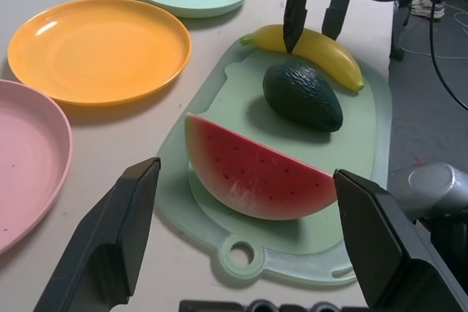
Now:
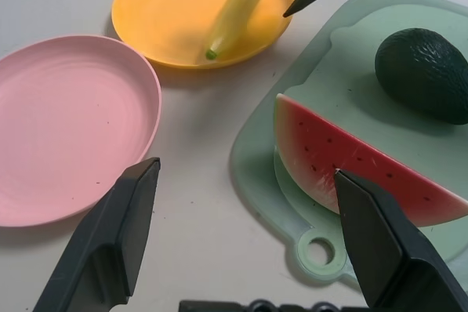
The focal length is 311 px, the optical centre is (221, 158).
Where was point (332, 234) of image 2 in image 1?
[251, 236]
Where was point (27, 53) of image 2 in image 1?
out of view
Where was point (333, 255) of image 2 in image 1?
[253, 255]
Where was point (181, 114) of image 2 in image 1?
[94, 149]
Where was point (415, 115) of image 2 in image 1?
[301, 128]
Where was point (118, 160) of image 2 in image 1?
[29, 201]
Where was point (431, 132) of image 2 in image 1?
[315, 141]
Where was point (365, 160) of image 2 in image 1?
[264, 162]
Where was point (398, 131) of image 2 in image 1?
[290, 142]
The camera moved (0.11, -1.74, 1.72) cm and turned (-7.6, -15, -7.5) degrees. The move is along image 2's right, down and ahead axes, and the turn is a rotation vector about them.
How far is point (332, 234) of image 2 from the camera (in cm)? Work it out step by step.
Match in image 1: (251, 236)
Lens distortion: small
Without the rotation = (251, 236) rotated by (7.6, 15, 7.5) degrees = (327, 205)
Disparity in y = 205 - 234 = -29 px
Pixels from centre = 205 - 158 = 47 px
Depth = (focal length * move down - pixels from centre * move ahead) / disparity = (311 * (-1.74) - 47 * 1.72) / (-29) = (-541.14 - 80.84) / (-29) = -621.98 / (-29) = 21.4 cm
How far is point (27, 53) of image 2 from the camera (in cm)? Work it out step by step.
Match in image 1: out of view, so can't triangulate
Depth: about 30.5 cm
